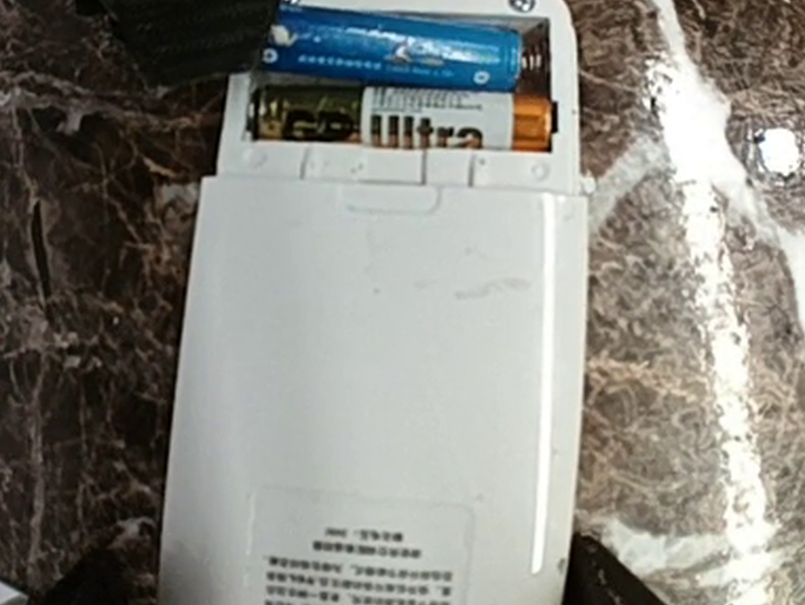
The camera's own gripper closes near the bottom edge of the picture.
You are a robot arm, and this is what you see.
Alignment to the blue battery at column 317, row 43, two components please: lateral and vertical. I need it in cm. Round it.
0 centimeters to the left and 7 centimeters up, roughly.
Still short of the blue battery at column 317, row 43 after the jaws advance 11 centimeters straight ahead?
no
